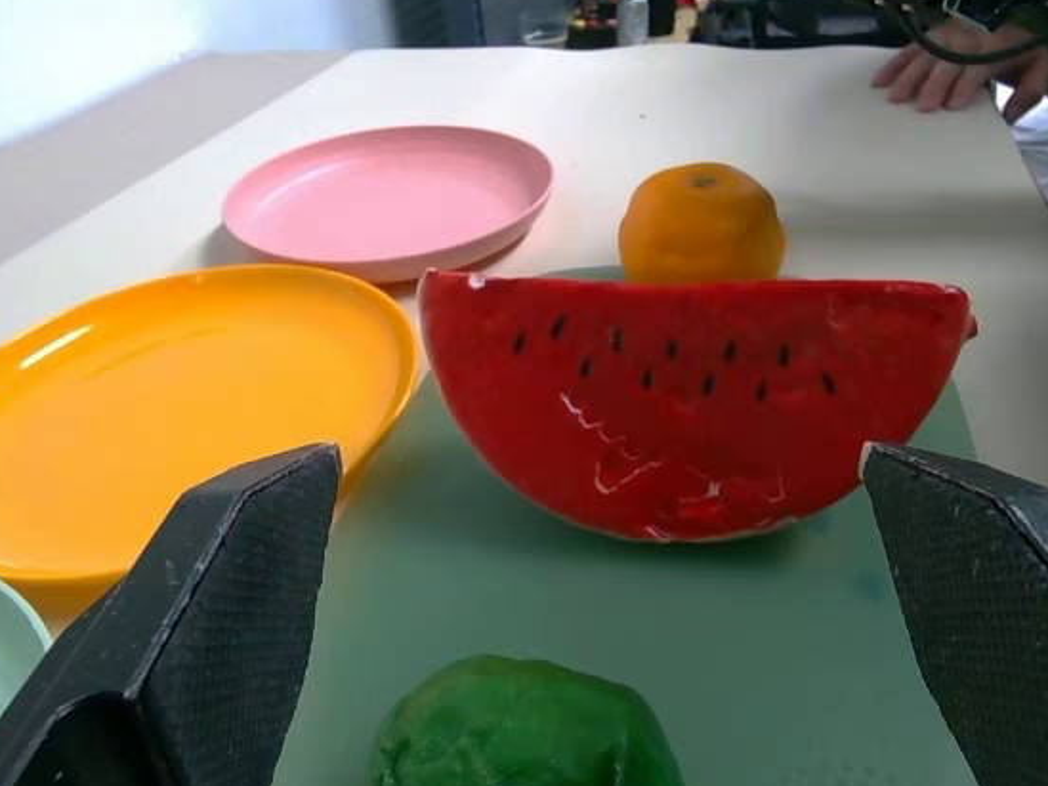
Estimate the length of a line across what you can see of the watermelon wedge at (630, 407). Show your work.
Physical size ≈ 13.1 cm
Opposite edges: (447, 404), (926, 414)
Size in pixels = √((926 − 447)² + (414 − 404)²) = 479 px
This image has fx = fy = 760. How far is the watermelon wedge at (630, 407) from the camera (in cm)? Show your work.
Distance = focal length × physical size / size in pixels = 760 × 13.1 / 479 = 20.8 cm
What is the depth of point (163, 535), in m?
0.070
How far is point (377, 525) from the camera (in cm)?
26.4
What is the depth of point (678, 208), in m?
0.314
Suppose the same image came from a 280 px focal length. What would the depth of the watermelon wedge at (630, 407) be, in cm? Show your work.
Distance = focal length × physical size / size in pixels = 280 × 13.1 / 479 = 7.7 cm
